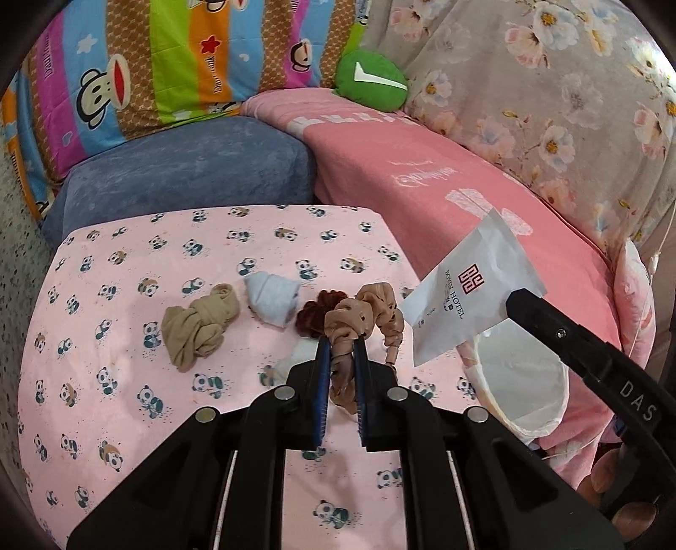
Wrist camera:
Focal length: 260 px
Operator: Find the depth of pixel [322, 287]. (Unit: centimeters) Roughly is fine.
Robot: 35
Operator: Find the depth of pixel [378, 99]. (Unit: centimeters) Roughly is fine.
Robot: 96
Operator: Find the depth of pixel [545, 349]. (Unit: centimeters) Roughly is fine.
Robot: 37
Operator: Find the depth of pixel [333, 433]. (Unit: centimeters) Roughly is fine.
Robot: 23
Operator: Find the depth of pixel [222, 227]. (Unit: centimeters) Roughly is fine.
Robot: 38
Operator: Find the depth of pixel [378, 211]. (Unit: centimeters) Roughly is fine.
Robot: 58
